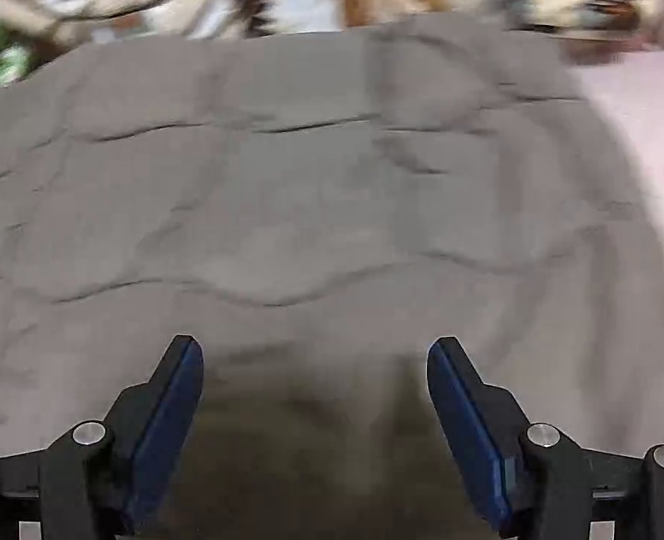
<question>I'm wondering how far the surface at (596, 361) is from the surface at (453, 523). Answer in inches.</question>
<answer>Approximately 2.7 inches</answer>
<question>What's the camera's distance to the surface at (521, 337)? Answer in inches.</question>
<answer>Approximately 5.7 inches</answer>
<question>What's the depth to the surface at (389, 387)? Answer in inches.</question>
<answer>Approximately 5.3 inches</answer>
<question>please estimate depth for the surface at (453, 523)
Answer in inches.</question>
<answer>Approximately 4.4 inches</answer>
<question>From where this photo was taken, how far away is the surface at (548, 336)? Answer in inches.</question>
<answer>Approximately 5.6 inches</answer>
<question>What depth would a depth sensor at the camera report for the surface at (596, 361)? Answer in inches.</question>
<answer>Approximately 5.1 inches</answer>
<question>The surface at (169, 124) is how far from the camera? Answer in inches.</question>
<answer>Approximately 8.4 inches</answer>
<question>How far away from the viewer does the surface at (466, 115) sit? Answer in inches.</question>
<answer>Approximately 8.5 inches</answer>
